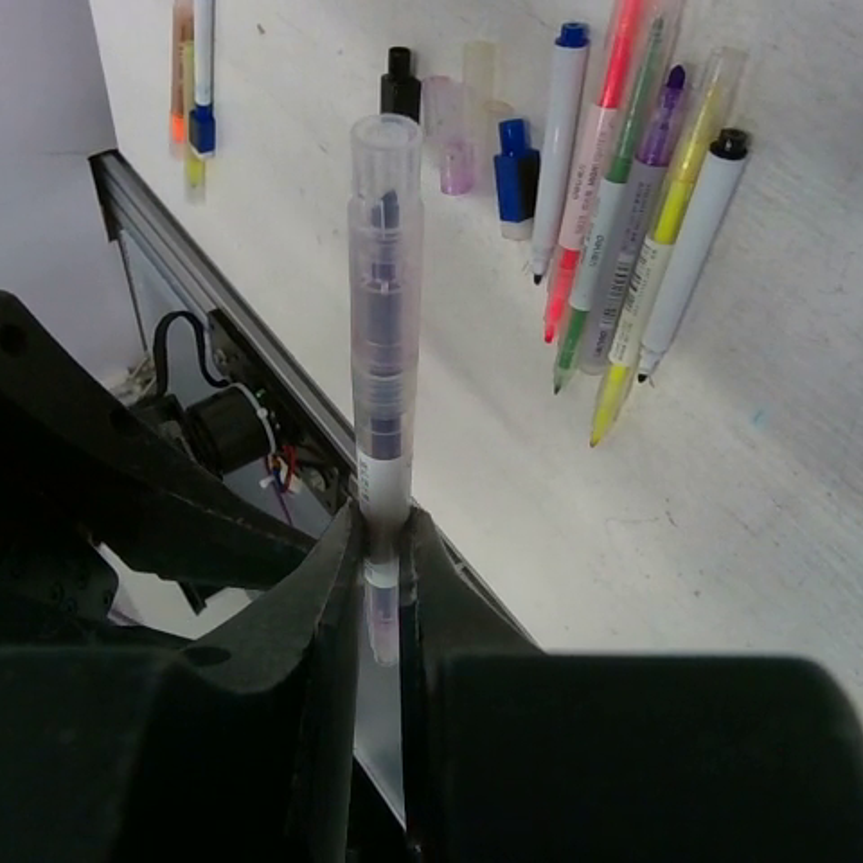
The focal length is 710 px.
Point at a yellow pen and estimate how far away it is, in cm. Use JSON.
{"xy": [727, 63], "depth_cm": 17.9}
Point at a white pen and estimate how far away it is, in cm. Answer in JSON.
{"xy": [727, 160], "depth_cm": 18.6}
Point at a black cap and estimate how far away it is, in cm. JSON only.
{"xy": [400, 85], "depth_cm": 27.2}
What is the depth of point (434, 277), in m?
0.327
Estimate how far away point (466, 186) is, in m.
0.273
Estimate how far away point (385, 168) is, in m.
0.091
